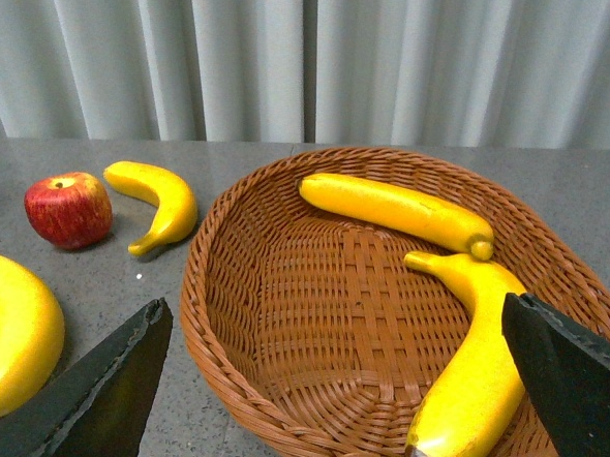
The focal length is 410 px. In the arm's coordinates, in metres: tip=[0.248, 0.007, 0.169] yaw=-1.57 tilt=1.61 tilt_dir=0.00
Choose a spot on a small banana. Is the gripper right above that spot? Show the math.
Small banana: pixel (18, 361)
Spot straight below the gripper: below the image
Error right in the image ≈ -0.170 m
Error up in the image ≈ 0.092 m
Image right, in the arm's axes = (cos(yaw), sin(yaw)) = (cos(-1.57), sin(-1.57)) = (0.001, -1.000)
Image up, in the arm's axes = (-sin(yaw), cos(yaw)) = (1.000, 0.001)
Move = error right × image right + error up × image up = -0.170 × (0.001, -1.000) + 0.092 × (1.000, 0.001) = (0.092, 0.170) m
New position = tip + move = (0.248, 0.007) + (0.092, 0.170) = (0.340, 0.177) m
Distance to move = √(0.092² + 0.170²) = 0.193 m
Lined up (within 0.02 m)? 0.193 ≥ 0.02, so no
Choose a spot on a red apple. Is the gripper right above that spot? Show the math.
Red apple: pixel (68, 206)
Spot straight below the gripper: below the image
Error right in the image ≈ -0.207 m
Error up in the image ≈ 0.244 m
Image right, in the arm's axes = (cos(yaw), sin(yaw)) = (cos(-1.57), sin(-1.57)) = (0.001, -1.000)
Image up, in the arm's axes = (-sin(yaw), cos(yaw)) = (1.000, 0.001)
Move = error right × image right + error up × image up = -0.207 × (0.001, -1.000) + 0.244 × (1.000, 0.001) = (0.244, 0.207) m
New position = tip + move = (0.248, 0.007) + (0.244, 0.207) = (0.492, 0.214) m
Distance to move = √(0.244² + 0.207²) = 0.320 m
Lined up (within 0.02 m)? 0.320 ≥ 0.02, so no
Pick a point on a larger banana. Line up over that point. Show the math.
Larger banana: pixel (416, 213)
Spot straight below the gripper: below the image
Error right in the image ≈ 0.099 m
Error up in the image ≈ 0.242 m
Image right, in the arm's axes = (cos(yaw), sin(yaw)) = (cos(-1.57), sin(-1.57)) = (0.001, -1.000)
Image up, in the arm's axes = (-sin(yaw), cos(yaw)) = (1.000, 0.001)
Move = error right × image right + error up × image up = 0.099 × (0.001, -1.000) + 0.242 × (1.000, 0.001) = (0.242, -0.099) m
New position = tip + move = (0.248, 0.007) + (0.242, -0.099) = (0.490, -0.092) m
Distance to move = √(0.242² + (-0.099)²) = 0.261 m
Lined up to begin with (within 0.02 m)? 0.261 ≥ 0.02, so no
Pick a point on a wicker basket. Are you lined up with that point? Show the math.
Wicker basket: pixel (322, 340)
Spot straight below the gripper: below the image
Error right in the image ≈ 0.010 m
Error up in the image ≈ 0.131 m
Image right, in the arm's axes = (cos(yaw), sin(yaw)) = (cos(-1.57), sin(-1.57)) = (0.001, -1.000)
Image up, in the arm's axes = (-sin(yaw), cos(yaw)) = (1.000, 0.001)
Move = error right × image right + error up × image up = 0.010 × (0.001, -1.000) + 0.131 × (1.000, 0.001) = (0.131, -0.010) m
New position = tip + move = (0.248, 0.007) + (0.131, -0.010) = (0.379, -0.003) m
Distance to move = √(0.131² + (-0.010)²) = 0.131 m
Lined up (within 0.02 m)? 0.131 ≥ 0.02, so no
